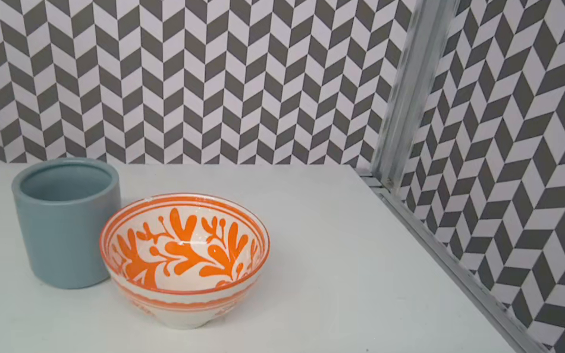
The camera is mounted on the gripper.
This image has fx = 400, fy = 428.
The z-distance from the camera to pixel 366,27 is 54 centimeters.
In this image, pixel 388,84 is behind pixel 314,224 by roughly 15 centimeters.
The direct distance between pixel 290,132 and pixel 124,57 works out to 23 centimeters.
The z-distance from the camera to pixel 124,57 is 46 centimeters.
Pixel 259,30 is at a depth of 50 centimeters.
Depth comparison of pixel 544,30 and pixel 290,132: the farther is pixel 290,132.
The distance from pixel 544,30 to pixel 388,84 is 19 centimeters.
